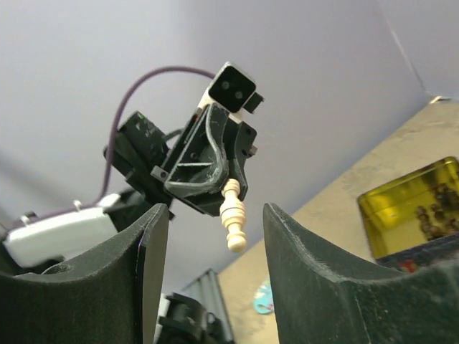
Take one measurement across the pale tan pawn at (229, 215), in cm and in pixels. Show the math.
Real size ≈ 1.6 cm
Edge pixels: (220, 215), (245, 215)
Apparent size = 245 - 220 = 25 px
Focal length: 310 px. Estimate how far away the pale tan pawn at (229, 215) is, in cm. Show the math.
Distance from the camera = focal length · real size / apparent size = 310 · 1.6 / 25 = 19.8 cm
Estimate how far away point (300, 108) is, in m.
0.771
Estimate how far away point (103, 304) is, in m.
0.066
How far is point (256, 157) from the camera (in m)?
0.783
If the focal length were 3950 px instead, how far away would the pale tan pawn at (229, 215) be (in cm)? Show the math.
Distance from the camera = focal length · real size / apparent size = 3950 · 1.6 / 25 = 252.8 cm
